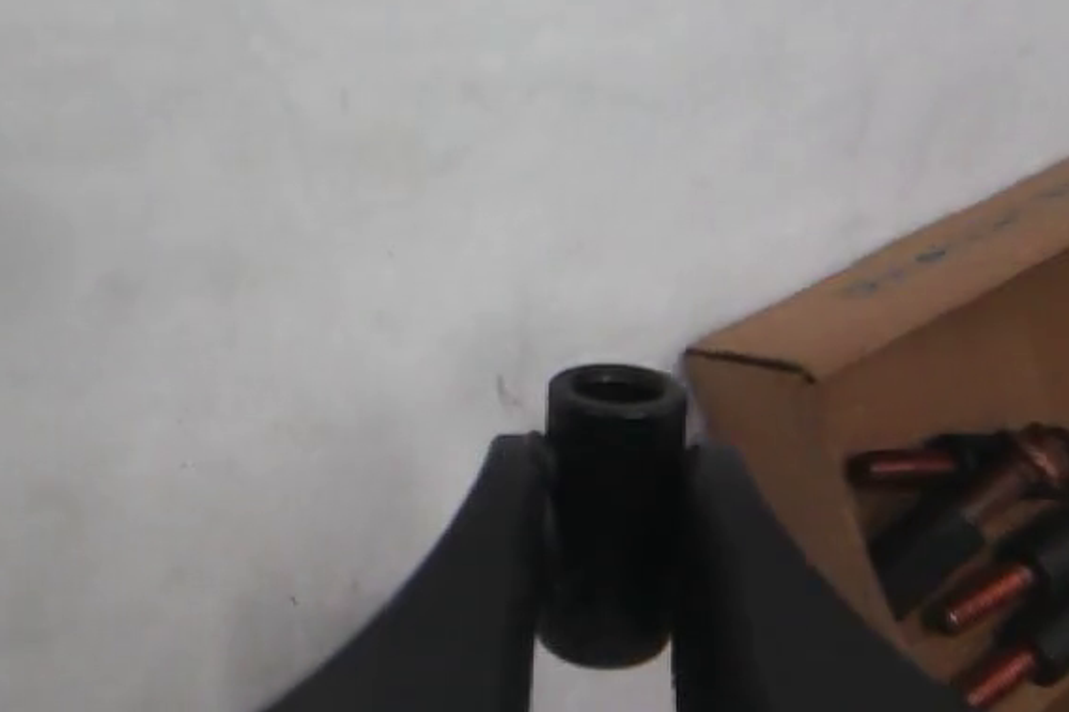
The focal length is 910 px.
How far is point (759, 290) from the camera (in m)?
0.227
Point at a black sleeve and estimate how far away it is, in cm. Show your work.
Pixel: (615, 549)
Edge pixels: (603, 668), (620, 364)
Apparent size = √((620 - 603)² + (668 - 364)²) = 304 px
Physical size ≈ 3.6 cm
Distance from the camera = focal length × physical size / apparent size = 910 × 3.6 / 304 = 10.8 cm
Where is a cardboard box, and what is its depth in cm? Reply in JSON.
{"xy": [897, 324], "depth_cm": 18.8}
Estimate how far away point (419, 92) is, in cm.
19.1
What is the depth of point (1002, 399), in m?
0.259
